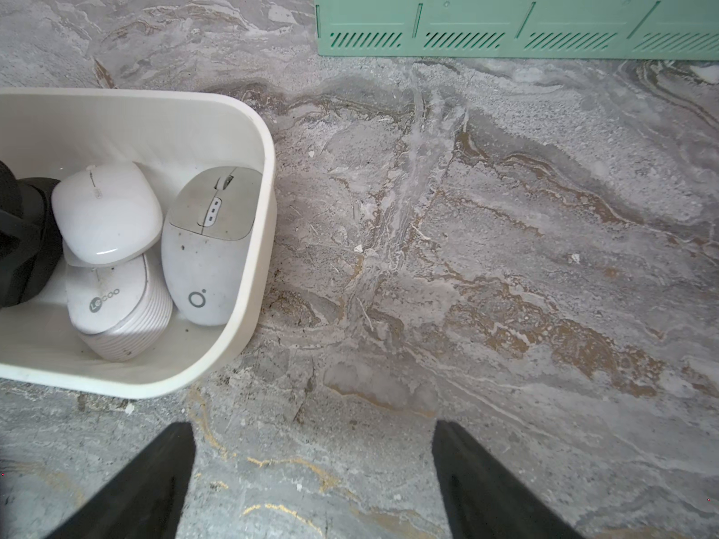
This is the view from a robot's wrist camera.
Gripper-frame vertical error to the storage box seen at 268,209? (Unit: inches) 1.6 inches up.
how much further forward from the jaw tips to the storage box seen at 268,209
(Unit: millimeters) Approx. 98 millimeters.
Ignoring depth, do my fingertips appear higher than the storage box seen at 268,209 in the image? No.
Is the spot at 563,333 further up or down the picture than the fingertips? Up.
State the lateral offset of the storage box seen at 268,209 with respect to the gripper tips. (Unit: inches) 1.1 inches to the left.
